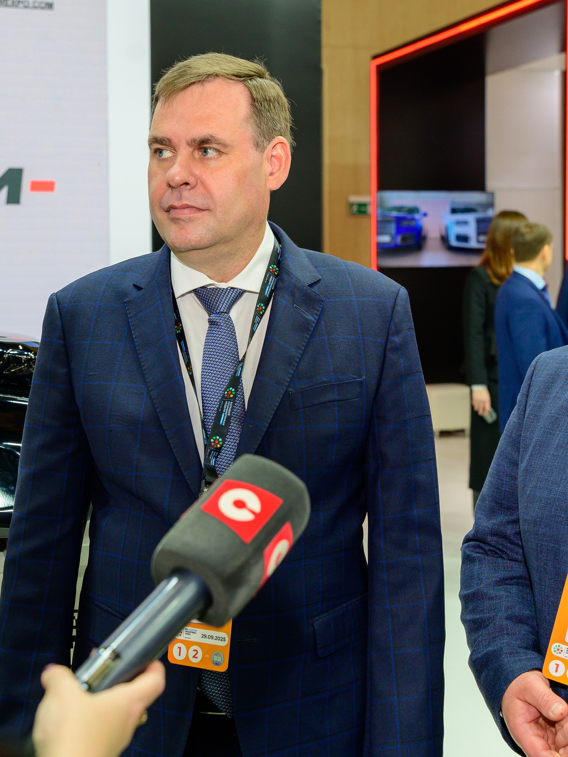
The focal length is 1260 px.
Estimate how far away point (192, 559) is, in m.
0.942
